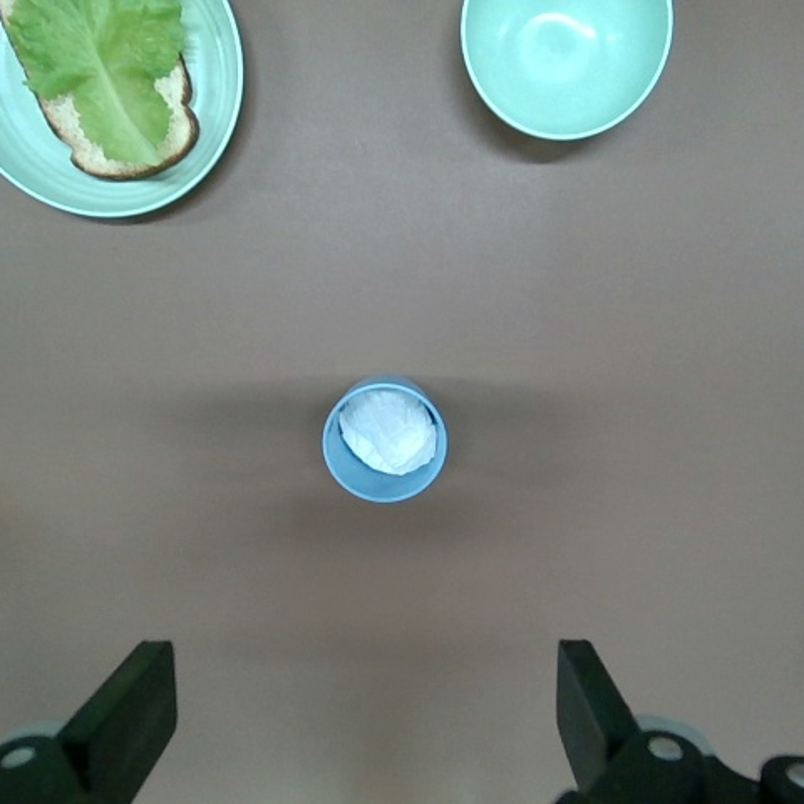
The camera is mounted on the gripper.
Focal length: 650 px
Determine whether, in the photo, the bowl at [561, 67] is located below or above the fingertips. above
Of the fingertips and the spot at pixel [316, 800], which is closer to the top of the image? the fingertips
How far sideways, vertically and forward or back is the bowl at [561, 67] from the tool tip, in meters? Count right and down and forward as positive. 0.115, -0.272, 0.306
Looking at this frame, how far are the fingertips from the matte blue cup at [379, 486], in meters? 0.274
